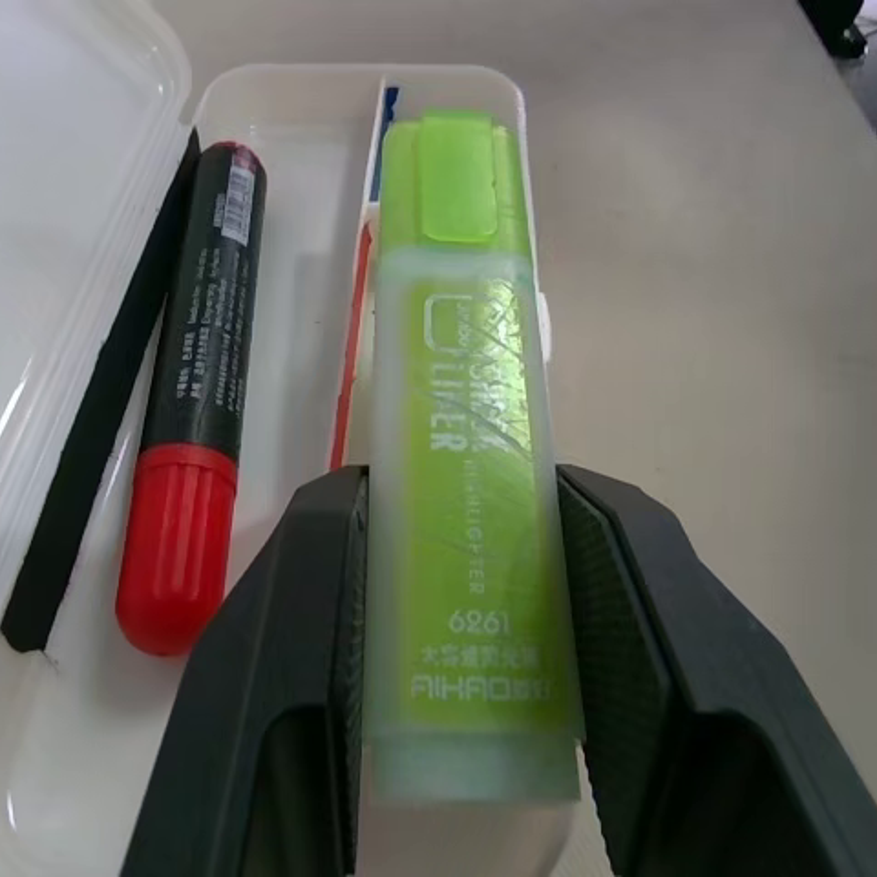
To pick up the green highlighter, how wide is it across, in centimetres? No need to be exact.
2 centimeters

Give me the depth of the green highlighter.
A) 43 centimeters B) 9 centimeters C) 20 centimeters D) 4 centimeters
B

